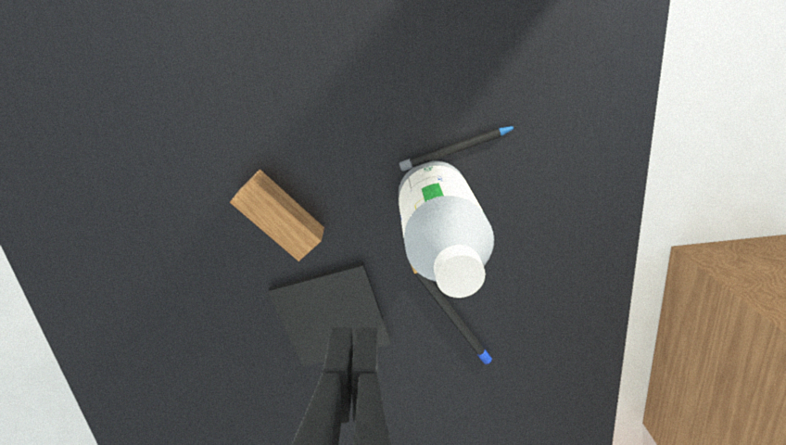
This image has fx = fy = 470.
| fingertips to the bottle at column 444, row 228 along approach axis | 160 millimeters |
| L/R offset from the fingertips to the pen at column 454, row 147 | 65 millimeters right |
| the bottle at column 444, row 228 L/R of the fingertips | right |
| fingertip-to-block at column 278, row 215 distance | 266 millimeters |
